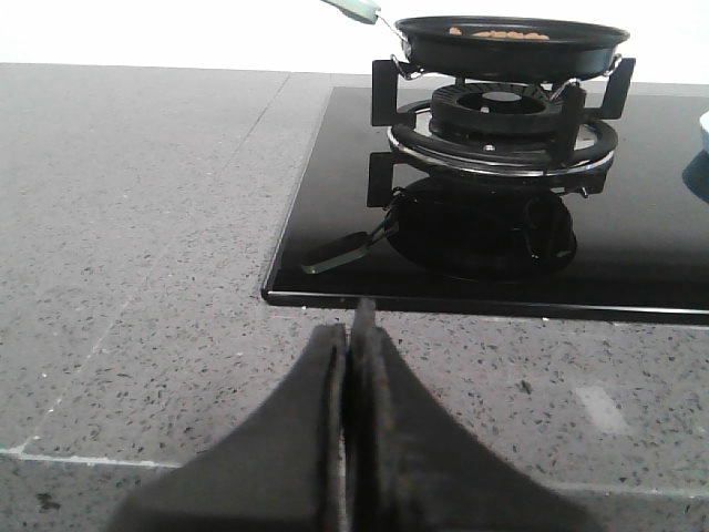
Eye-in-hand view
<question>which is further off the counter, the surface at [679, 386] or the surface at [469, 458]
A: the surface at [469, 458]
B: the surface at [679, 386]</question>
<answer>A: the surface at [469, 458]</answer>
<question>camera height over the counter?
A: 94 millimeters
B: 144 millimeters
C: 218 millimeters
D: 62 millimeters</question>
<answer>B: 144 millimeters</answer>
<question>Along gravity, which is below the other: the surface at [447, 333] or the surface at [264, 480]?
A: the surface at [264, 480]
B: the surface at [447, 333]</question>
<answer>B: the surface at [447, 333]</answer>
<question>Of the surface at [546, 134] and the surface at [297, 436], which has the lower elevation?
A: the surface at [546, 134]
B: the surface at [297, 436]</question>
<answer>A: the surface at [546, 134]</answer>
